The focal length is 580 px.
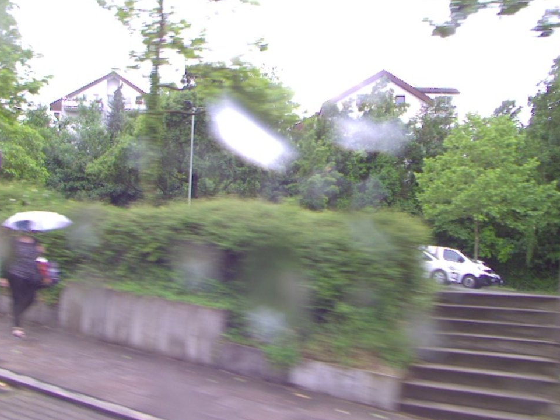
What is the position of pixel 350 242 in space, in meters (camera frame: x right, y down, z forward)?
(0.88, 0.41, 7.53)

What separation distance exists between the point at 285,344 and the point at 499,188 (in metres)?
37.7

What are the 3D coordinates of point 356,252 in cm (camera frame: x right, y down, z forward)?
(96, 54, 750)

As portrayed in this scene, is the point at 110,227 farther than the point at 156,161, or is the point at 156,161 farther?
the point at 156,161

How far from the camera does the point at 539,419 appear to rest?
5.94m

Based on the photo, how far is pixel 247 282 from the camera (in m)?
7.84

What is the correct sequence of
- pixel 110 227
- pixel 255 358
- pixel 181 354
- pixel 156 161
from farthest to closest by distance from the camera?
pixel 156 161, pixel 110 227, pixel 181 354, pixel 255 358

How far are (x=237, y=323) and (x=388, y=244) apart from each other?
7.32 ft

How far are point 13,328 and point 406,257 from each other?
5.71m

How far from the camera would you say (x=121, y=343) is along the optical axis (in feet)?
25.9

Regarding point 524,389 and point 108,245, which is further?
point 108,245

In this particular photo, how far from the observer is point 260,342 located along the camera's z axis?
713cm

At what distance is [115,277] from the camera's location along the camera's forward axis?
28.1ft

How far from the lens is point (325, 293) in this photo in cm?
709

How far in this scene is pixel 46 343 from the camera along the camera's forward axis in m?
7.53

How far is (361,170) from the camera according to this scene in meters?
53.1

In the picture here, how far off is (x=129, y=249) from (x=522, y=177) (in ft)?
119

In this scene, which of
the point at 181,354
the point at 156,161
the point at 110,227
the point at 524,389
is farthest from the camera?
the point at 156,161

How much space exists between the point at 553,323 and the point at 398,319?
1835 mm

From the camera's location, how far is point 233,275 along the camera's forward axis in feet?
26.2

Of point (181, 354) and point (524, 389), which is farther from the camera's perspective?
point (181, 354)

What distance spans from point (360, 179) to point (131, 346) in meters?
46.6

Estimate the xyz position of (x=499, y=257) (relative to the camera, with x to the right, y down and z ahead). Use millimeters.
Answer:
(16950, 3692, 46881)
